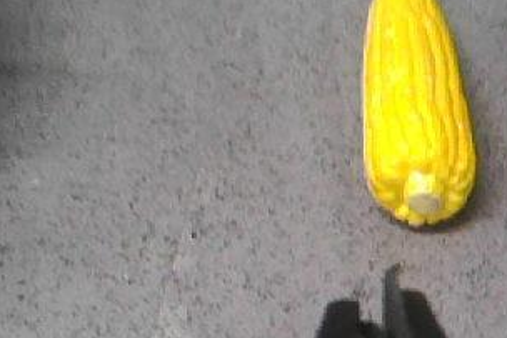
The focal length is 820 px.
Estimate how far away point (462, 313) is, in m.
0.344
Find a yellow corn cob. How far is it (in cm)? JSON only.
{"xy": [419, 129], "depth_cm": 35.8}
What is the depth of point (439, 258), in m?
0.365
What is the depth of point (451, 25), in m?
0.486
